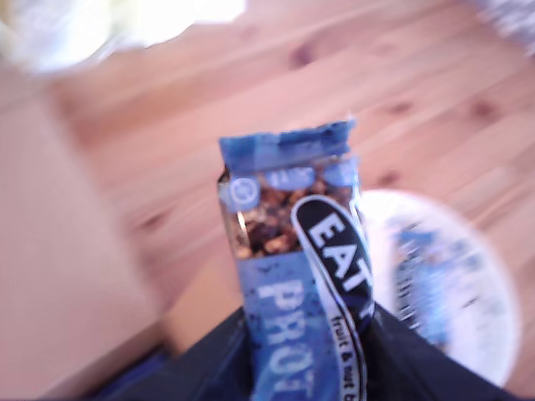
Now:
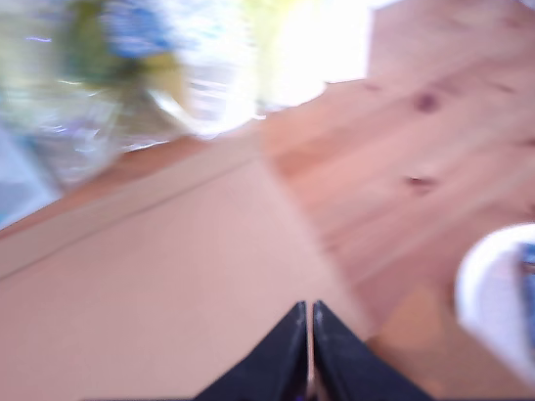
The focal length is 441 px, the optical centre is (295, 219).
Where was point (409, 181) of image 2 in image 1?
hidden
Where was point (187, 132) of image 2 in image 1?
[15, 63]
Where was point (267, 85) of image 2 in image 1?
[118, 16]
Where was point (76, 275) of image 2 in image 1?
out of view
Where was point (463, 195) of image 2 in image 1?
hidden
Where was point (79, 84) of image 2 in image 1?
out of view
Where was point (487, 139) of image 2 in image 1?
[354, 101]
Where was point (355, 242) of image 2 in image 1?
[200, 202]
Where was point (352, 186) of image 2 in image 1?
[206, 140]
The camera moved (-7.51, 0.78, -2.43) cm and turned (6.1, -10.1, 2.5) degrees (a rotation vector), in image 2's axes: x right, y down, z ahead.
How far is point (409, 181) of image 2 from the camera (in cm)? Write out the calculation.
Match in image 1: hidden, so can't triangulate
Estimated depth ≈ 49.3 cm
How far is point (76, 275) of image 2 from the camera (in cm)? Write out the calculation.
Match in image 1: out of view, so can't triangulate
Estimated depth ≈ 24.7 cm
